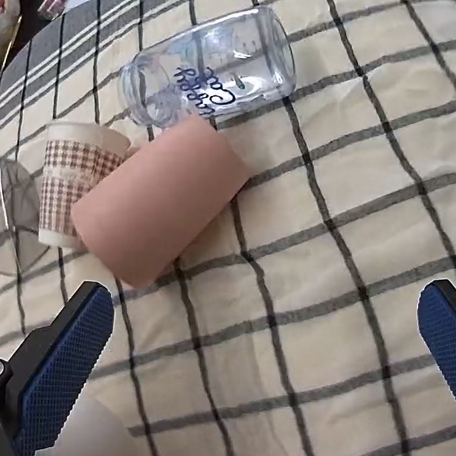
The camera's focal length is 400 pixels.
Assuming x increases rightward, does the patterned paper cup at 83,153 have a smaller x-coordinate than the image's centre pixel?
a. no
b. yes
b. yes
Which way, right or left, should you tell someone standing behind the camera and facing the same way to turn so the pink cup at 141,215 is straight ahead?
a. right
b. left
b. left
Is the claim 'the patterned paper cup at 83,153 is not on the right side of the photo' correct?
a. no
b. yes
b. yes
